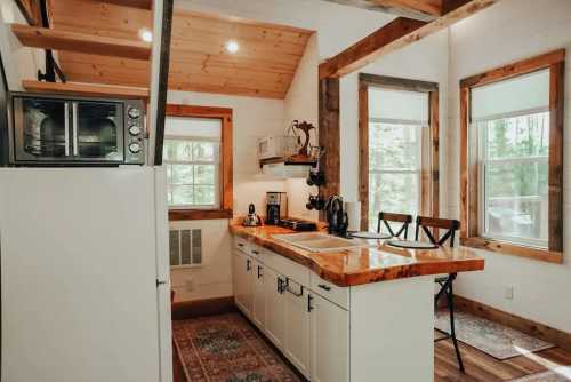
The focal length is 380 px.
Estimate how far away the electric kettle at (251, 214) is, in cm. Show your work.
Endpoints: (252, 202), (252, 226)
Real size ≈ 25.2 cm
Size in the image = 226 - 202 = 24 px
Distance = focal length · real size / size in the image = 380 · 25.2 / 24 = 399.0 cm
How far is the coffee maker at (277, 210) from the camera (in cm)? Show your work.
Endpoints: (277, 191), (276, 224)
Real size ≈ 36.4 cm
Size in the image = √((277 - 276)² + (224 - 191)²) = 33 px
Distance = focal length · real size / size in the image = 380 · 36.4 / 33 = 419.2 cm
